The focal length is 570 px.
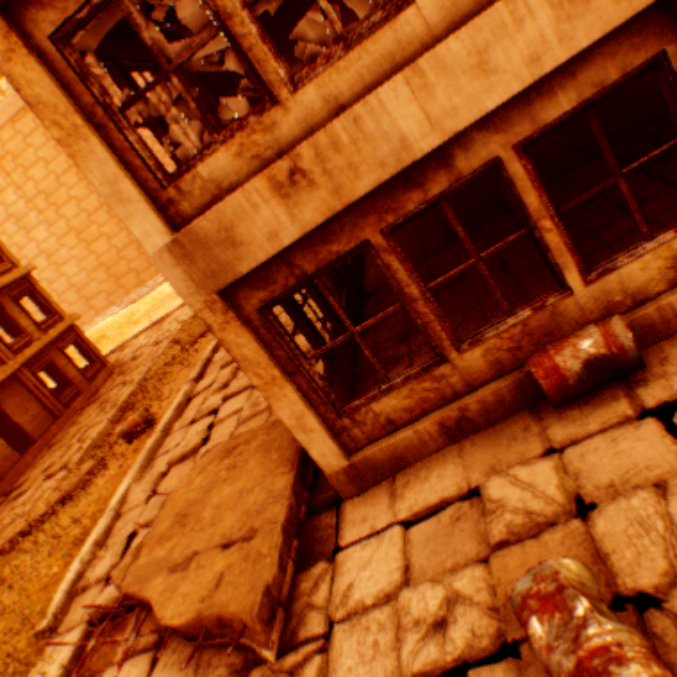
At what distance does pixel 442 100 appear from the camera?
4.86 m

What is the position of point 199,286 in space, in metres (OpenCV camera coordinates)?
(-1.39, -0.52, 5.68)

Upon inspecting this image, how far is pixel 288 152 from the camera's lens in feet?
17.1

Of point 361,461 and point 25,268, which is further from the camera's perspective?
point 25,268

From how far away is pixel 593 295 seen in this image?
5612 mm

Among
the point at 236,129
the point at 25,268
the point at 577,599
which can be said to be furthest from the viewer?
the point at 25,268

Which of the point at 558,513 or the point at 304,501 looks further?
the point at 304,501

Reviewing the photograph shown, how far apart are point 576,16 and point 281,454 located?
5579 mm

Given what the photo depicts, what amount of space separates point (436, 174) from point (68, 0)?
11.4ft

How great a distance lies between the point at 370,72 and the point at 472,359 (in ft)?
9.66

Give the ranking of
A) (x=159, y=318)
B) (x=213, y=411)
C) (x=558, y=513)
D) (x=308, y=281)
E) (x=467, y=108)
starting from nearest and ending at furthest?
(x=558, y=513) → (x=467, y=108) → (x=308, y=281) → (x=213, y=411) → (x=159, y=318)

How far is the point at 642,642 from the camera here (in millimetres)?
2940

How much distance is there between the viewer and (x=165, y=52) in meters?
8.37

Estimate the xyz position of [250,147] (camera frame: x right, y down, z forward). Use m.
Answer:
(-0.80, -1.75, 5.22)

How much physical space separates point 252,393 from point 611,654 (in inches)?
369

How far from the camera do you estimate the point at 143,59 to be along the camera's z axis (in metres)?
7.39

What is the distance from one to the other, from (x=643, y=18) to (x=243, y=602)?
20.0ft

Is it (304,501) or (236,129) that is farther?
(304,501)

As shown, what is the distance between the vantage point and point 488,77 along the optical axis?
4.76 metres

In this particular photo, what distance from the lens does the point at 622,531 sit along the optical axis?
4.04m

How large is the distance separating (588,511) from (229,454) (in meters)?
5.31

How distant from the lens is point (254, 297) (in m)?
5.82

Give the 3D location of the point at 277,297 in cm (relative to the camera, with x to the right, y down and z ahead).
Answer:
(-63, -42, 587)
